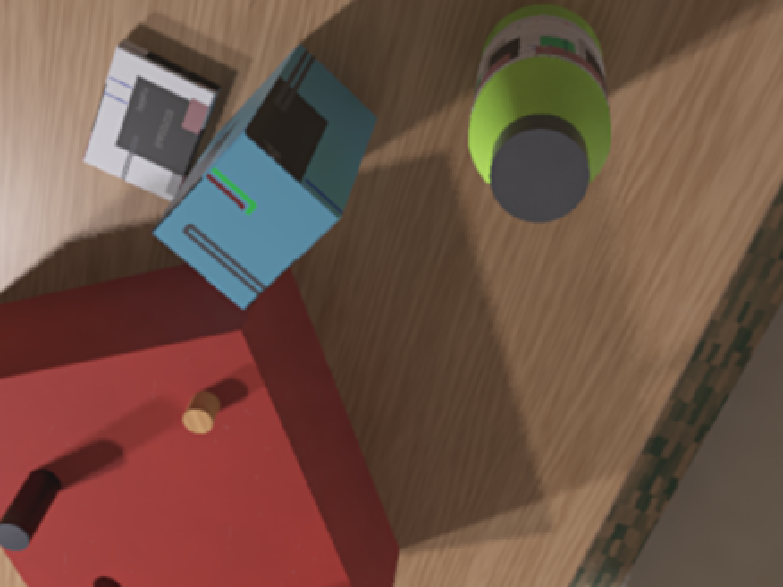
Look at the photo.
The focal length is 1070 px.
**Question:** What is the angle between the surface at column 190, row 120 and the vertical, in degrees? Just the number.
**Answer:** 90

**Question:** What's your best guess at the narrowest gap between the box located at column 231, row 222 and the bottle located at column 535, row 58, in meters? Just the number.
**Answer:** 0.043

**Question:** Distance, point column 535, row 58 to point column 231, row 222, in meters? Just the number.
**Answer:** 0.112

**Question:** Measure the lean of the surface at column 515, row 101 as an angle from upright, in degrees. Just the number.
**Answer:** 26

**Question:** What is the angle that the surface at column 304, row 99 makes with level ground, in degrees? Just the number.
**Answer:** 90

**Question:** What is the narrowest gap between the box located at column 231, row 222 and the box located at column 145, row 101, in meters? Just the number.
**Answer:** 0.005

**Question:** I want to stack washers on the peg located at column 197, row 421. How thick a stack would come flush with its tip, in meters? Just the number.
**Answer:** 0.012

